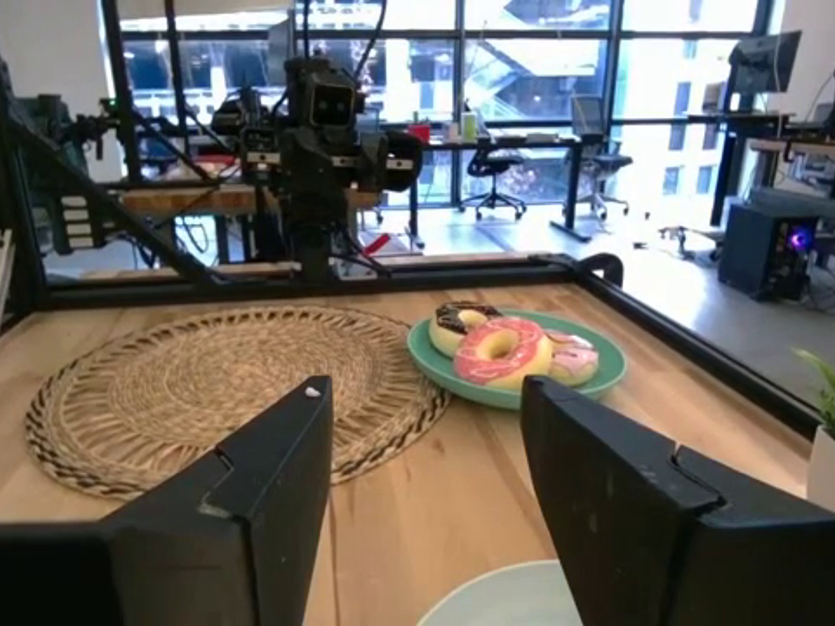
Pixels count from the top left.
I want to know the distance between the gripper fingertips and the pink donut at pixel (505, 353).
1: 4.4 inches
2: 15.8 inches
3: 8.3 inches
=> 2
Along the gripper's pointing direction, how far is the fingertip plane from the teal plate at pixel (435, 366)?
1: 14.6 inches
2: 24.0 inches
=> 1
